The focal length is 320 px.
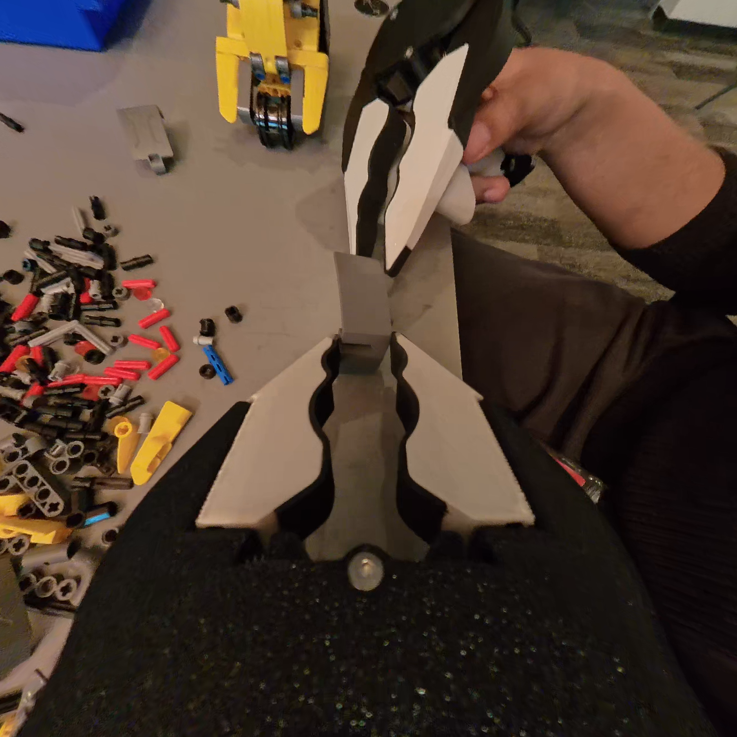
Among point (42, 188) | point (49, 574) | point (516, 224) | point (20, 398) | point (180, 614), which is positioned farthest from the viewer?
point (516, 224)

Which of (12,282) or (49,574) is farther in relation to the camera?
(12,282)

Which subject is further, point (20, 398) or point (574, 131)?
point (574, 131)

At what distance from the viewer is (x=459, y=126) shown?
0.140 meters

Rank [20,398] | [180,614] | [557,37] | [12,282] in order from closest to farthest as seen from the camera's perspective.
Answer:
[180,614]
[20,398]
[12,282]
[557,37]

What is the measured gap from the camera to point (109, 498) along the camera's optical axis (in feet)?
0.471

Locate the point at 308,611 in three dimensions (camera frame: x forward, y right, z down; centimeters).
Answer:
(4.7, -0.9, 3.6)

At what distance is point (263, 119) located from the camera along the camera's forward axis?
0.683ft

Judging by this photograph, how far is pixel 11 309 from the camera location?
168 mm

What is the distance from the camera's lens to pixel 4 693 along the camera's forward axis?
0.117 metres

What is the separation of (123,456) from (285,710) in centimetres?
14.8

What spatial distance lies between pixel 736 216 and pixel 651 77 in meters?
2.438

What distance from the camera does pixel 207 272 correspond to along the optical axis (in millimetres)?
191

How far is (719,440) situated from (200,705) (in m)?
0.251

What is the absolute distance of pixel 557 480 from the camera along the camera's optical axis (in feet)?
0.235

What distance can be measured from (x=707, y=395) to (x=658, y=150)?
16.6 cm

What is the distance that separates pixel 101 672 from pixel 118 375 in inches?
5.95

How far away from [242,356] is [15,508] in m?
0.111

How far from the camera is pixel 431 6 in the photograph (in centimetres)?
15.6

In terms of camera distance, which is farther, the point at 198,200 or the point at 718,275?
the point at 718,275

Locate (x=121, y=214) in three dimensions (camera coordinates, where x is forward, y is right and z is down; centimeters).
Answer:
(19.9, -15.5, -9.7)

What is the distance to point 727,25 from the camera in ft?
6.030

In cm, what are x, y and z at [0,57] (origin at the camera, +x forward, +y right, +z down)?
(23.6, -27.6, -23.2)
